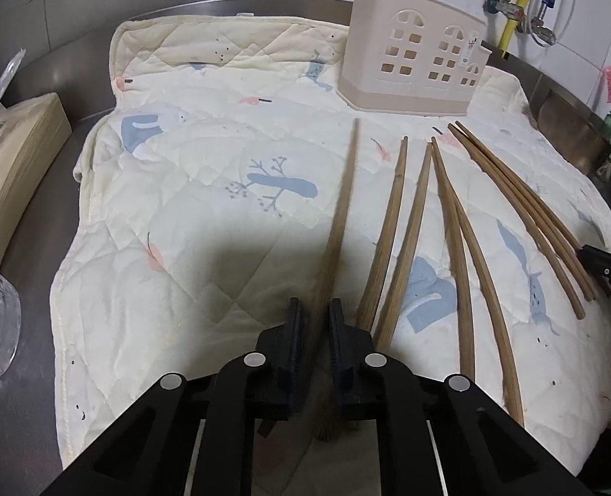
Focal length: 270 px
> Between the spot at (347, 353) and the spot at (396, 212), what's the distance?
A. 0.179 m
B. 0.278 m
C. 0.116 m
C.
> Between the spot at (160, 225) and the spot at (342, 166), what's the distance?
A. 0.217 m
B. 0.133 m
B.
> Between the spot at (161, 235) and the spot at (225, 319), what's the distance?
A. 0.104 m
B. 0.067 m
B.
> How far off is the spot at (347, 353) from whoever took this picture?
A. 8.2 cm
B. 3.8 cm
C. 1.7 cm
A.
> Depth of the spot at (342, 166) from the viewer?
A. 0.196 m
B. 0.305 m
A.
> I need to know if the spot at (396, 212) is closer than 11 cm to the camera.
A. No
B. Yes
A.
